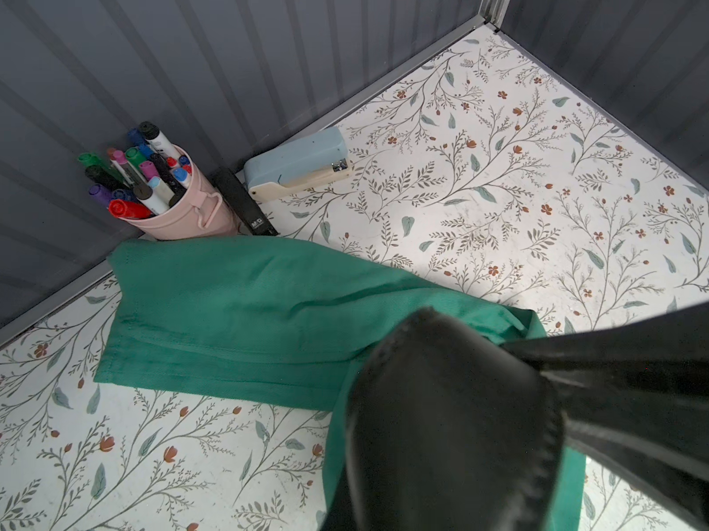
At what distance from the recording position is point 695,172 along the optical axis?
0.46 m

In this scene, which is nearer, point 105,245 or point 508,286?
point 508,286

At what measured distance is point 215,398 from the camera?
0.37 meters

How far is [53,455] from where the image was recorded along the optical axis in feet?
1.19

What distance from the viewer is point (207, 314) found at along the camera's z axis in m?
0.39

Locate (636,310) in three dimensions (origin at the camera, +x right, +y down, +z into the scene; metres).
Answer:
(0.376, 0.057, 0.366)

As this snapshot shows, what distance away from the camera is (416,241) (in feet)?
1.37

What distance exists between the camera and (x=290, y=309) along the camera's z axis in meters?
0.38

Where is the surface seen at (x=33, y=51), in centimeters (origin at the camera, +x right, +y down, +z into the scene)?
(-26.8, -16.9, 27.6)

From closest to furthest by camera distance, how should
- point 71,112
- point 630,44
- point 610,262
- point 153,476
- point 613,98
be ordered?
point 71,112
point 153,476
point 610,262
point 630,44
point 613,98

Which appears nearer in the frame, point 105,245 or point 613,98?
point 105,245

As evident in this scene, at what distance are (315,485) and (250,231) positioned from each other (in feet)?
0.97

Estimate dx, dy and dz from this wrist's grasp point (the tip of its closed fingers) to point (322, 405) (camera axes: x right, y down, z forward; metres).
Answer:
(-0.044, 0.104, 0.260)

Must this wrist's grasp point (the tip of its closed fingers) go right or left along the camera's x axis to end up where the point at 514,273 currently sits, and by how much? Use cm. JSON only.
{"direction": "right", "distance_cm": 21.4}

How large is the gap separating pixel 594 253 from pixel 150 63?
1.915 feet

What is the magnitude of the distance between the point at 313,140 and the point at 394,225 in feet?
0.51

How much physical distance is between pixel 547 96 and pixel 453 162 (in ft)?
0.72

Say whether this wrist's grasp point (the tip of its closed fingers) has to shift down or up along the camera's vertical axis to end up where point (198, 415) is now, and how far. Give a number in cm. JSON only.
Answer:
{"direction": "down", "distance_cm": 11.4}

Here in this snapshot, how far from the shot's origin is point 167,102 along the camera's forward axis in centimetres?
36.4

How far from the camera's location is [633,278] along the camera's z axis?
38.0 centimetres

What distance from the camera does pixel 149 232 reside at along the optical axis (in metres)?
0.35

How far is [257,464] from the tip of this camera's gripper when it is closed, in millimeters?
316

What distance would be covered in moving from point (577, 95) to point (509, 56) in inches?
5.40

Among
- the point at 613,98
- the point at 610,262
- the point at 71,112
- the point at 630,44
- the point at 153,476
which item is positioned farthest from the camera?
the point at 613,98

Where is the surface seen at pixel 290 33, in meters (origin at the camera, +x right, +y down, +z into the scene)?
(-0.080, -0.279, 0.392)

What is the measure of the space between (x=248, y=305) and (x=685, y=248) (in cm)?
61.0

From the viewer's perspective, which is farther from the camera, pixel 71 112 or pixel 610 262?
pixel 610 262
